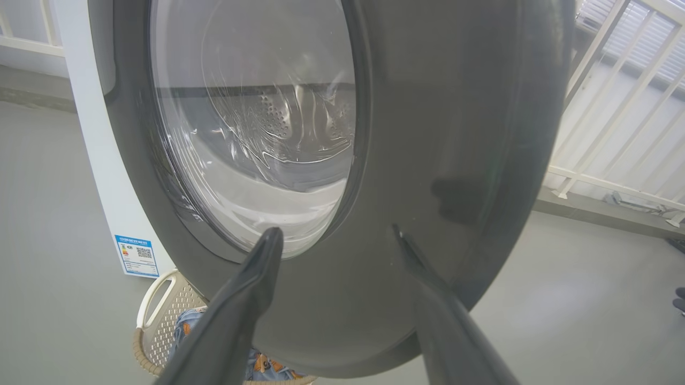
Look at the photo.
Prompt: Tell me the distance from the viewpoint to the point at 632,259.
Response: Roughly 108.7 centimeters.

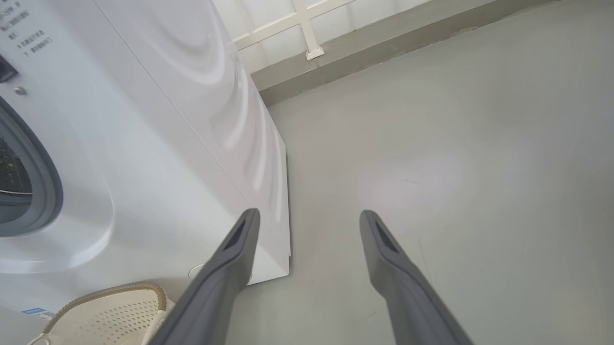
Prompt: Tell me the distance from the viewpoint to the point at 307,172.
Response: Roughly 64.4 centimeters.

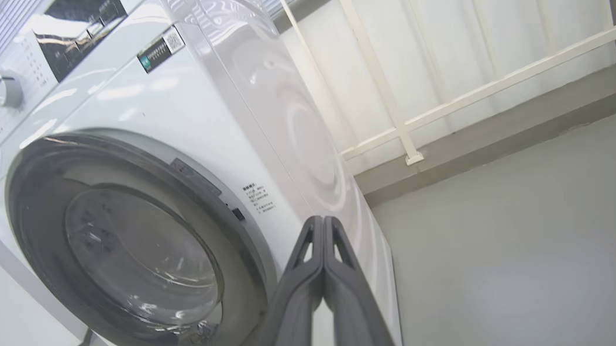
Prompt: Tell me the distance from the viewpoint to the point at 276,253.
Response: Roughly 41.5 centimeters.

